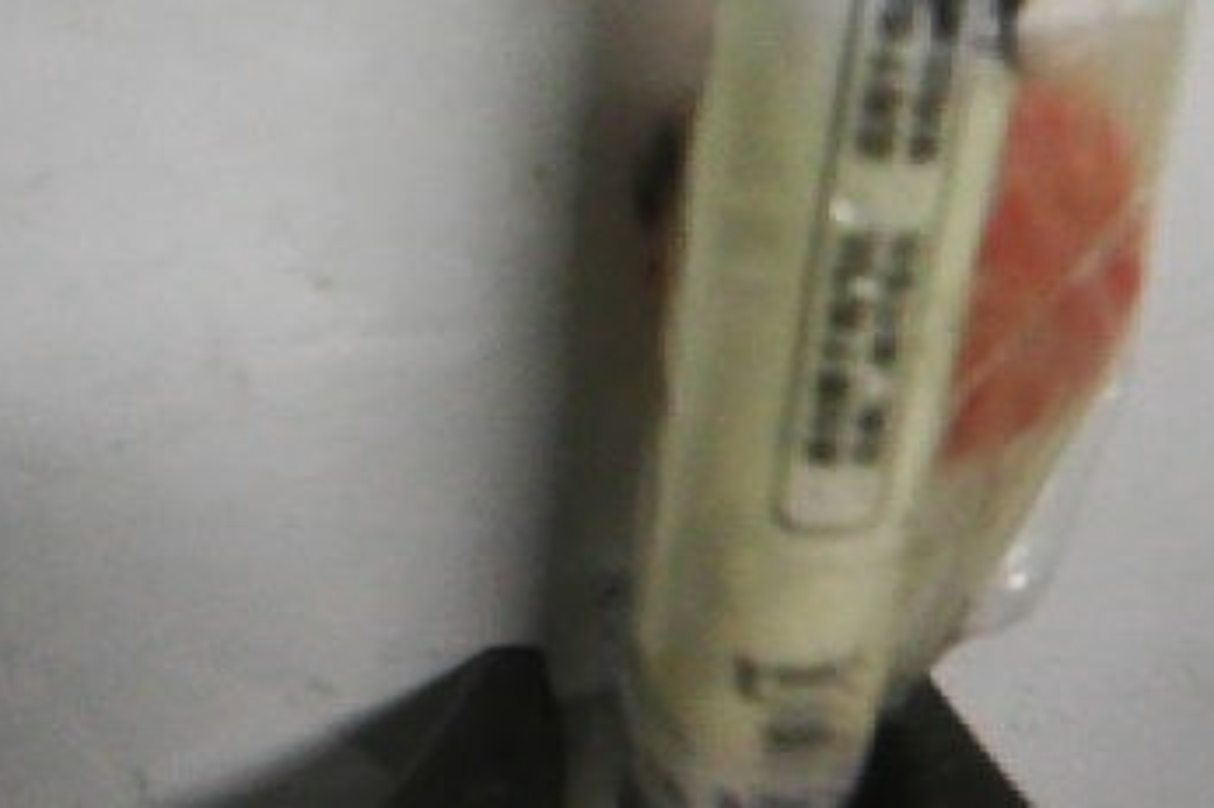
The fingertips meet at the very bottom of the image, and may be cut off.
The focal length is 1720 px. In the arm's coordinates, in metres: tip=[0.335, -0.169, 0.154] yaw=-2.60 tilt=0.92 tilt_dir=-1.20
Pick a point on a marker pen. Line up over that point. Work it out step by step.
Marker pen: pixel (876, 288)
Spot straight below the gripper: (692, 780)
Error right in the picture ≈ -0.002 m
Error up in the picture ≈ 0.012 m
Picture right, in the arm's axes = (cos(yaw), sin(yaw)) = (cos(-2.60), sin(-2.60)) = (-0.857, -0.516)
Picture up, in the arm's axes = (-sin(yaw), cos(yaw)) = (0.516, -0.857)
Move = error right * picture right + error up * picture up = -0.002 * (-0.857, -0.516) + 0.012 * (0.516, -0.857) = (0.008, -0.009) m
Goal = tip + move = (0.335, -0.169) + (0.008, -0.009) = (0.343, -0.178) m
Length of the move = sqrt(0.008^2 + (-0.009)^2) = 0.012 m
Lined up already (within 0.02 m)? 0.012 < 0.02, so yes
